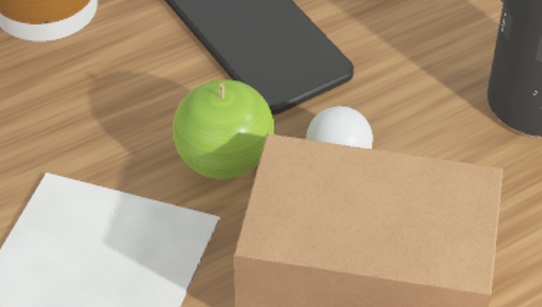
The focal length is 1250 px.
dist the phone at [255, 30] to the spot at [405, 75]?
Approximately 0.104 meters.

How far away from the viewer does the phone at [255, 30] sit?
Approximately 0.829 meters.

Judging from the image, how far is the spot at [254, 274] from the spot at [294, 224]?
Approximately 0.033 meters.

Q: distance between the spot at [176, 241] and the spot at [144, 278]?
Approximately 0.030 meters.

Say the depth of the spot at [144, 278].
Approximately 0.704 meters.

Depth check: is the spot at [75, 26] in front of the spot at [254, 274] from the camera's point of view? True or false?
False.

